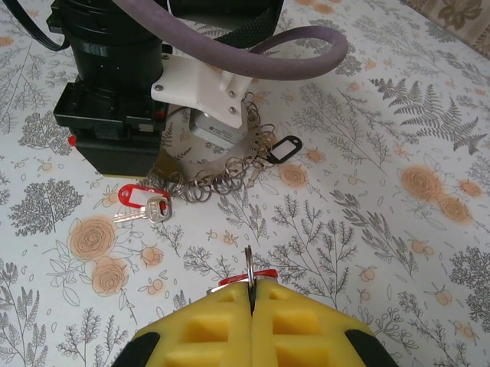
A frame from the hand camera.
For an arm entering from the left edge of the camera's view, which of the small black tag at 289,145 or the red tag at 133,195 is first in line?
the red tag
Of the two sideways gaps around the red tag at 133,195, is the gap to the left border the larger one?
no
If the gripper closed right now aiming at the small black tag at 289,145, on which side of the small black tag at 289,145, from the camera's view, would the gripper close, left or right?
left
